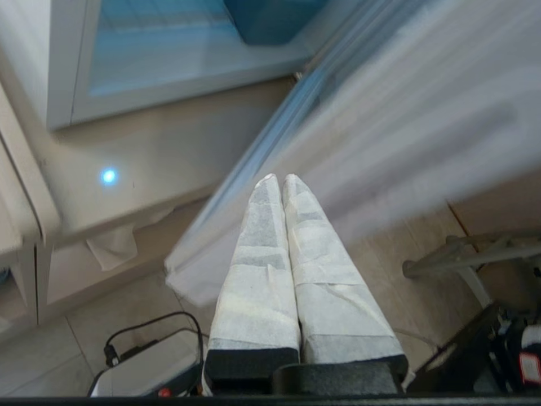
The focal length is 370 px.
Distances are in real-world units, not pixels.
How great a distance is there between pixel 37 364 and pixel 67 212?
2.998 ft

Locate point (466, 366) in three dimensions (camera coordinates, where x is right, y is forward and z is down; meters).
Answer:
(0.258, 0.496, 0.216)

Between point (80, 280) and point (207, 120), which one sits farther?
point (80, 280)

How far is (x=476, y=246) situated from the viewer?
173.1 cm

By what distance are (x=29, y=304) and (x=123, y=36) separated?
0.471 m

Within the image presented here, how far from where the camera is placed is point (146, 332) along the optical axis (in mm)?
1144

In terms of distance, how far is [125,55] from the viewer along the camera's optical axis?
0.351 m

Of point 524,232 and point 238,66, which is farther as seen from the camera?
point 524,232

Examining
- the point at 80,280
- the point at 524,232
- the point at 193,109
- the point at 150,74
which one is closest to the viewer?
the point at 150,74

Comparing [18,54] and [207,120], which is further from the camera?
[207,120]

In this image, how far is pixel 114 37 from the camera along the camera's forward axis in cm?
35.1

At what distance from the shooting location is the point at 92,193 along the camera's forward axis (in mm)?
335

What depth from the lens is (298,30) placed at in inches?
18.25

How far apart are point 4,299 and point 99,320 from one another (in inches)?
18.51

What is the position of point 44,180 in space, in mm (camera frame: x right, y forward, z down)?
(-203, 316, -20)

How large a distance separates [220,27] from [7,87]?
0.770ft

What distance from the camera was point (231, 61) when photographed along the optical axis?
1.404ft

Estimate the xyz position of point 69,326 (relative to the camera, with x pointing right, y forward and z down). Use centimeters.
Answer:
(-59.4, 103.5, 36.4)

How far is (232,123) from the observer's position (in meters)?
0.459

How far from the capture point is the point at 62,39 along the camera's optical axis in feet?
0.795

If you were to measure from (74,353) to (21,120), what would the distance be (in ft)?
3.070

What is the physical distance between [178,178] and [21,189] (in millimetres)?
149

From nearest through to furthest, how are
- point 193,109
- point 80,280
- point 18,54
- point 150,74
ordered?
point 18,54 < point 150,74 < point 193,109 < point 80,280
